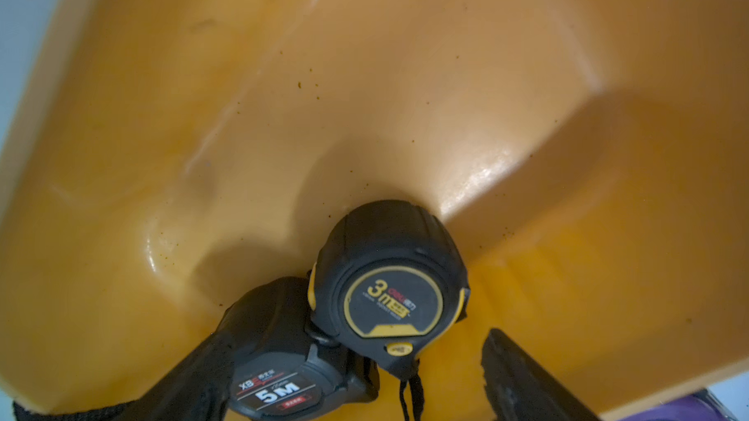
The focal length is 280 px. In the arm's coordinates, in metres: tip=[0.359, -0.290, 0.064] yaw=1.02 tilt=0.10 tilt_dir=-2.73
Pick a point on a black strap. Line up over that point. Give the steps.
Black strap: at (416, 386)
Spot straight below the gripper: (360, 315)
Error right in the image ≈ 0.025 m
Error up in the image ≈ -0.043 m
Image right, in the arm's axes = (cos(yaw), sin(yaw)) = (cos(1.02), sin(1.02)) = (0.523, 0.852)
Image up, in the arm's axes = (-sin(yaw), cos(yaw)) = (-0.852, 0.523)
Move = error right × image right + error up × image up = 0.025 × (0.523, 0.852) + (-0.043) × (-0.852, 0.523) = (0.050, -0.001) m
New position = tip + move = (0.359, -0.290) + (0.050, -0.001) = (0.409, -0.291) m
Distance to move = √(0.050² + (-0.001)²) = 0.050 m
Lined up before the move (within 0.02 m)? 0.050 ≥ 0.02, so no
